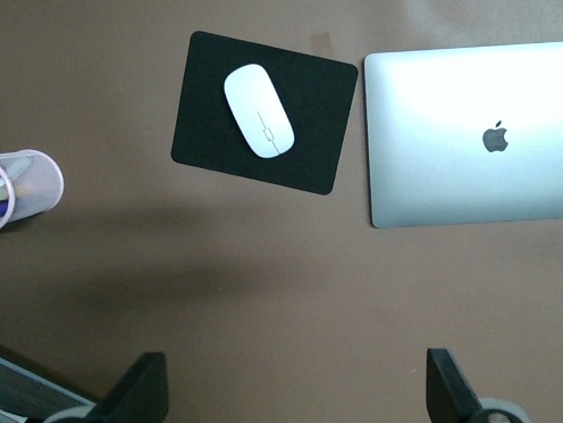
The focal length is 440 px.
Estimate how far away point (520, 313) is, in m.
0.567
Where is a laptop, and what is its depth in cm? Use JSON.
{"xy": [486, 134], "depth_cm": 52.6}
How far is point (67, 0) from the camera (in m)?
0.524
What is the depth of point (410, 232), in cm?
55.5
